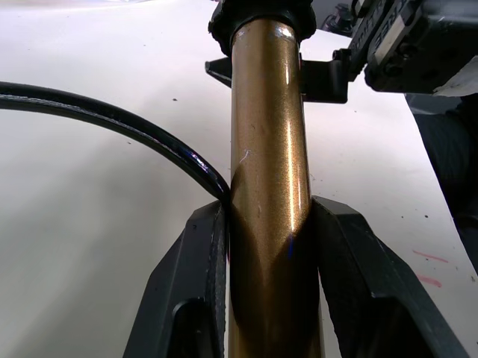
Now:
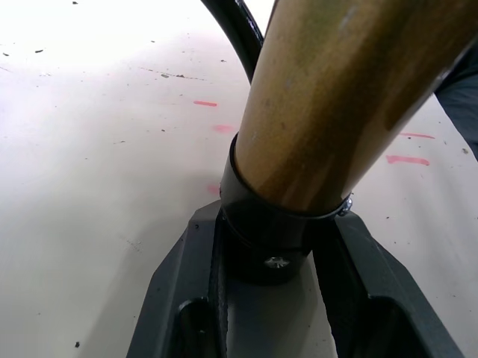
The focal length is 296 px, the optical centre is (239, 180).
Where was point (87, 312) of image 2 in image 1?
out of view
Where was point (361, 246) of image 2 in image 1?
on the gripper
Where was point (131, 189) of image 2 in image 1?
hidden
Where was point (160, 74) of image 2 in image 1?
hidden
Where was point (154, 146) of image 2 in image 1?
hidden
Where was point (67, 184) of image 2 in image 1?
hidden
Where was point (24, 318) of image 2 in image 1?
out of view
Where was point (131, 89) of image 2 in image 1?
hidden
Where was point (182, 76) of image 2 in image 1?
hidden
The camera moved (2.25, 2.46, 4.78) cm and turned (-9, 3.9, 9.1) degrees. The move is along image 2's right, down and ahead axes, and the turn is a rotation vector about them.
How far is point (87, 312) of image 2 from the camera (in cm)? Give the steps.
In image 1: out of view, so can't triangulate
Depth ≈ 8.0 cm
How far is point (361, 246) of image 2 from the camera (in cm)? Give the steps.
In image 1: it moves with the camera, so can't triangulate
Depth ≈ 6.7 cm
